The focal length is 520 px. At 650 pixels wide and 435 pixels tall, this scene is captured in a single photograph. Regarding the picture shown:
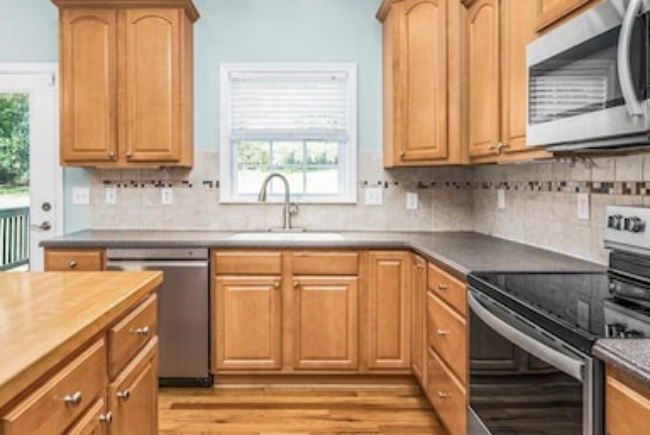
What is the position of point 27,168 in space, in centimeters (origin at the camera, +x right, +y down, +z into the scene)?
(-212, -35, 357)

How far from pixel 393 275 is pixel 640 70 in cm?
196

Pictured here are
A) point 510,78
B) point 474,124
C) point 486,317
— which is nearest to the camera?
point 486,317

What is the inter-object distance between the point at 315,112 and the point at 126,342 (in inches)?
99.9

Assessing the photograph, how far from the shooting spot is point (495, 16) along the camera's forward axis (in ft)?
8.79

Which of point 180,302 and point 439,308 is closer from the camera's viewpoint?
point 439,308

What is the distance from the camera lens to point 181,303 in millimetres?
3105

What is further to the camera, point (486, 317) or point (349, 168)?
point (349, 168)

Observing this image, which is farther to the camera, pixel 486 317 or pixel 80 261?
pixel 80 261

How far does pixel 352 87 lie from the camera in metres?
3.72

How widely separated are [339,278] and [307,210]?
0.74m

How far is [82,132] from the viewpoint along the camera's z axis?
327 centimetres

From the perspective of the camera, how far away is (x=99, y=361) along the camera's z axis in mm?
1337

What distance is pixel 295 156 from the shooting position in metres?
3.77

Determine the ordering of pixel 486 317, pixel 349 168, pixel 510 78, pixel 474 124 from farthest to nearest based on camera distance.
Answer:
1. pixel 349 168
2. pixel 474 124
3. pixel 510 78
4. pixel 486 317

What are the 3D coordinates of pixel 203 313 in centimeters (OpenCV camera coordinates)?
(-73, 57, 312)

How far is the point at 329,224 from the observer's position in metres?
3.76

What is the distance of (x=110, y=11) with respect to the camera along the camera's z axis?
10.5 ft

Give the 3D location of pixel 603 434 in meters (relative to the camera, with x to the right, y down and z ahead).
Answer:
(0.61, 0.47, 1.22)

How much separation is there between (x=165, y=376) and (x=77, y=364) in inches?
82.6

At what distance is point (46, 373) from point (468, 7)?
9.45 ft

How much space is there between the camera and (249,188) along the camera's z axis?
3760 millimetres

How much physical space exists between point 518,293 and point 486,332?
243mm
